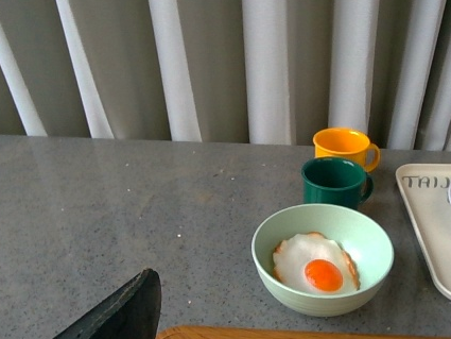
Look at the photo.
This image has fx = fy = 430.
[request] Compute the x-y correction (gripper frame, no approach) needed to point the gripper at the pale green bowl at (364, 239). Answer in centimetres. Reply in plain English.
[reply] The sideways and vertical offset from the gripper's axis to the pale green bowl at (364, 239) is 6.9 cm to the right and 18.5 cm down.
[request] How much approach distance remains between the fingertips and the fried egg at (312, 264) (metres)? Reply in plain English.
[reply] Looking down the gripper's axis, the fingertips are behind the fried egg at (312, 264) by 0.247 m.
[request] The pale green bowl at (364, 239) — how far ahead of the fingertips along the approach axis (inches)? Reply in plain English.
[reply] Only counting the approach direction, the pale green bowl at (364, 239) is forward of the fingertip plane by 10.8 in.
